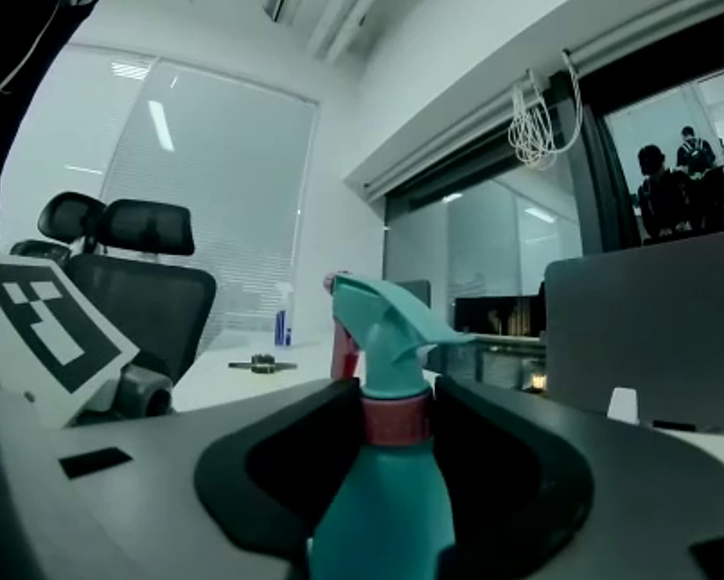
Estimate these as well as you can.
how far between the point at (378, 354) and the point at (354, 119)
A: 340 centimetres
B: 206 centimetres
Answer:
B
Find the difference in distance from the camera, the point at (284, 42) versus the point at (421, 0).
A: 48 centimetres
B: 69 centimetres
Answer:
A
how far apart the point at (284, 42) and the point at (288, 105)
A: 37 centimetres
B: 60 centimetres
C: 23 centimetres
Answer:
B
Find the depth of the point at (354, 119).
A: 174 centimetres
B: 256 centimetres
Answer:
A
What is the distance between the camera and the point at (378, 354)?
A: 10 centimetres
B: 5 centimetres
C: 20 centimetres
Answer:
A
From where this photo was taken, how far away is the point at (288, 105)?
A: 296 centimetres
B: 87 centimetres
C: 160 centimetres
Answer:
C
